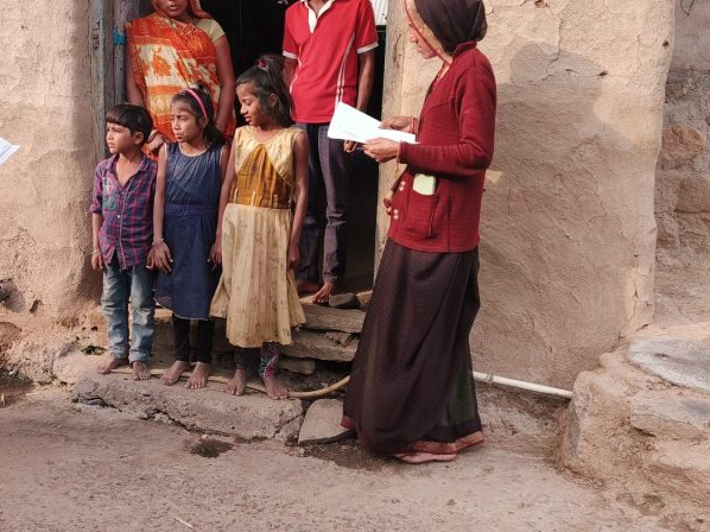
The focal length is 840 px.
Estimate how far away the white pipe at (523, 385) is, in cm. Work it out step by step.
Endpoints: (473, 376), (573, 396)
True size ≈ 39.1 cm
Size in the image = √((573 − 473)² + (396 − 376)²) = 102 px
Depth = focal length × true size ÷ size in the image = 840 × 39.1 ÷ 102 = 322.0 cm
